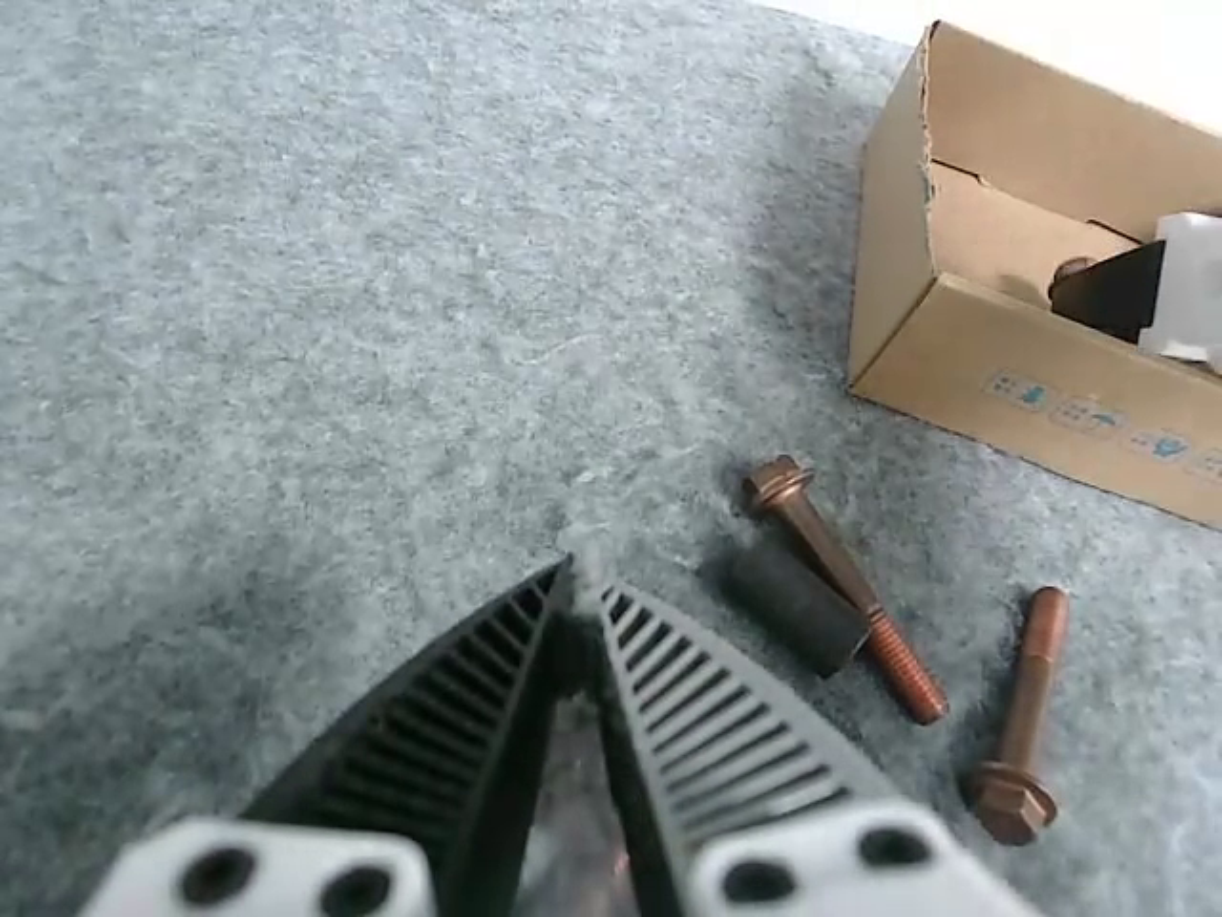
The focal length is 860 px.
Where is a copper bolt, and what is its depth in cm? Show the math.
Position in the image: (774, 488)
Endpoints: (762, 466), (948, 704)
Apparent span = √((948 − 762)² + (704 − 466)²) = 302 px
Actual span ≈ 7.3 cm
Depth = focal length × actual span / apparent span = 860 × 7.3 / 302 = 20.8 cm
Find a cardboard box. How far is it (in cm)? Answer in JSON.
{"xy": [1007, 167], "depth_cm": 35.5}
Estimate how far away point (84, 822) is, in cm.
14.9
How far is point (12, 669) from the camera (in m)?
0.16
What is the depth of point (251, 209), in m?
0.24
